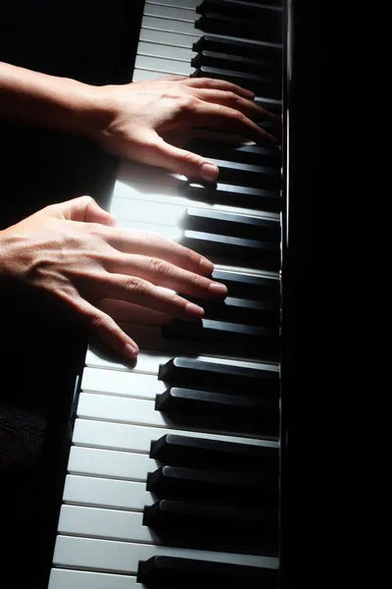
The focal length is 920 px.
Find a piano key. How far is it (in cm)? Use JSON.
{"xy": [134, 555], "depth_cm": 62.1}
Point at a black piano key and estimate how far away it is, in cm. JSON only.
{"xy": [213, 525], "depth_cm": 62.8}
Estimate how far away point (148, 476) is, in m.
0.639
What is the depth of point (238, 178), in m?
0.754
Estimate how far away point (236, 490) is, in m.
0.634
